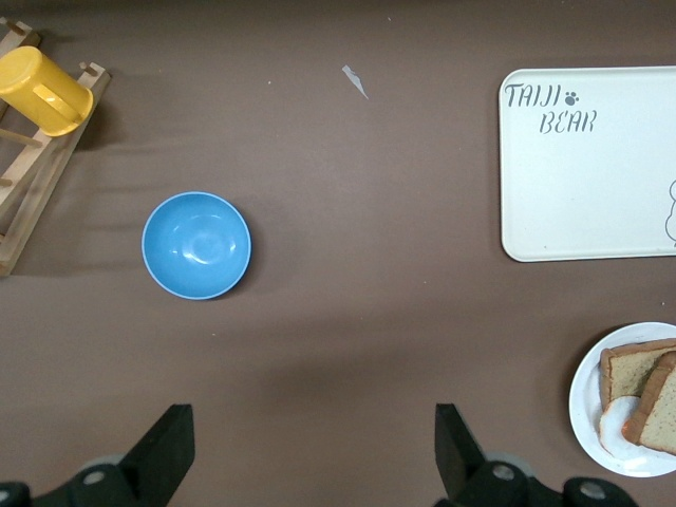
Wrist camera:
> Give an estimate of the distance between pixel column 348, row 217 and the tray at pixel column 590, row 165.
13.8 in or so.
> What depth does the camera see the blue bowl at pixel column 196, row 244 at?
Its depth is about 21.4 in.
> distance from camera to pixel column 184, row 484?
Roughly 22.5 in from the viewpoint.
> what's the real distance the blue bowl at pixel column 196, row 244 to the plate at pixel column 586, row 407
About 22.9 in.
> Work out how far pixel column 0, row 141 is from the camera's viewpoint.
Roughly 21.3 in from the viewpoint.
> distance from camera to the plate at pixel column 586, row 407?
Around 22.4 in.
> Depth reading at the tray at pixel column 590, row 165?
It's roughly 22.4 in from the lens.
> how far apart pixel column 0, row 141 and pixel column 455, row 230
roughly 24.6 in
